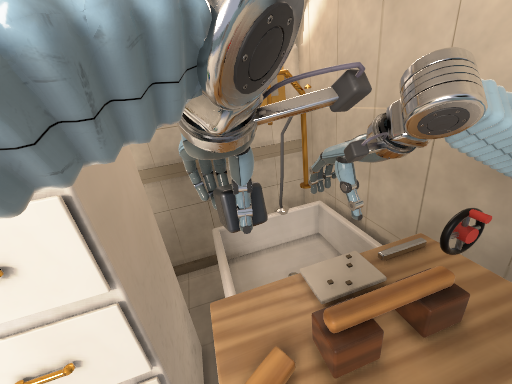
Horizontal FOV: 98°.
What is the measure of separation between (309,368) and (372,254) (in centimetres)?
37.9

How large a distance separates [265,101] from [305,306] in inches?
56.01

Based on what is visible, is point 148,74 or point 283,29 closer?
point 148,74

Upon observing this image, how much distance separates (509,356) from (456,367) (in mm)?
99

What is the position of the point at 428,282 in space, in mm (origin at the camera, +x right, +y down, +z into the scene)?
(328, 172, 423)

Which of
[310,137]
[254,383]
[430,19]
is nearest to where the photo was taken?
[254,383]

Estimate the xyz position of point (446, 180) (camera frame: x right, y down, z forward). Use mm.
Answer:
(694, -42, 811)

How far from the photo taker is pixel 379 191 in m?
1.14

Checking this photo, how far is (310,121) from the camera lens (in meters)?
1.63

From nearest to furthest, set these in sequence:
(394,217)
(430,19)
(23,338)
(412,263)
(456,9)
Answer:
1. (23,338)
2. (412,263)
3. (456,9)
4. (430,19)
5. (394,217)

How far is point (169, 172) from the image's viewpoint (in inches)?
63.33

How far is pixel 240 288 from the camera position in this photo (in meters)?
1.35

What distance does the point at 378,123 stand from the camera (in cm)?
29.6

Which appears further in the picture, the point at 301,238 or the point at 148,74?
the point at 301,238

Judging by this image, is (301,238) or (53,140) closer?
(53,140)

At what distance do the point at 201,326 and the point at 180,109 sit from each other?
5.472 feet

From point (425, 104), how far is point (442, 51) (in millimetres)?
61

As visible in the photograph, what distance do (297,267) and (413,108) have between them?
135.9 cm

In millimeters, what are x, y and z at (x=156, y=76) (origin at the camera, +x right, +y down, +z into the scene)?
(-35, -40, 78)

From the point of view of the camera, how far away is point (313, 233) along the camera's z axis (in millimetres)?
1731

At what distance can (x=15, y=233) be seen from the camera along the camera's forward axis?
40.4 centimetres

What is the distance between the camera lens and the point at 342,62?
3.874 feet

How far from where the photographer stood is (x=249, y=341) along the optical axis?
478mm
